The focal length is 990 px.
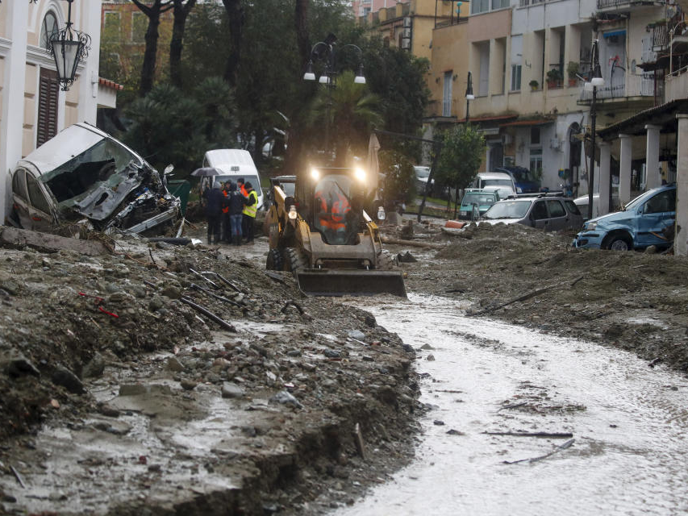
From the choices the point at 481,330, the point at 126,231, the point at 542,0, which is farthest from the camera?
the point at 542,0

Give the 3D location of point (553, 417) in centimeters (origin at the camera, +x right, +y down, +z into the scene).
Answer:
(179, 136, 847)

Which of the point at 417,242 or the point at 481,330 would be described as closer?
the point at 481,330

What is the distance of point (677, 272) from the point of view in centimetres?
1618

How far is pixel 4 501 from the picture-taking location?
188 inches

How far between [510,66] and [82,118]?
38318mm

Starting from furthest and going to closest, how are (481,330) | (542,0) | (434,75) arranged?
1. (434,75)
2. (542,0)
3. (481,330)

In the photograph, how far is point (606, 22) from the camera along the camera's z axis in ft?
162

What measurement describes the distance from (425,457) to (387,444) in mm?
314

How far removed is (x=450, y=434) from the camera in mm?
7879

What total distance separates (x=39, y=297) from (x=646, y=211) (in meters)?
17.7

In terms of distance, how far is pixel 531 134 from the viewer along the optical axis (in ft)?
182

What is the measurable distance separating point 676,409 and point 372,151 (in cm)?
1118

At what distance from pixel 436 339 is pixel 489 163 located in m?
48.4

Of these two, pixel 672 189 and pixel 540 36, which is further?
pixel 540 36

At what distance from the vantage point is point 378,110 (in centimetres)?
5153

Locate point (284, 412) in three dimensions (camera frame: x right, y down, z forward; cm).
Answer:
(-42, 109, 695)

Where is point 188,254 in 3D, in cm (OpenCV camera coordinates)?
(-242, -6, 1537)

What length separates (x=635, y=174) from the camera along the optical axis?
42.1 metres

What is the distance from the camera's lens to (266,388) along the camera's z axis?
749 centimetres

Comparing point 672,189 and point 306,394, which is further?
point 672,189

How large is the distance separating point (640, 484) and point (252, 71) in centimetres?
4289

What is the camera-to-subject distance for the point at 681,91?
88.4 ft
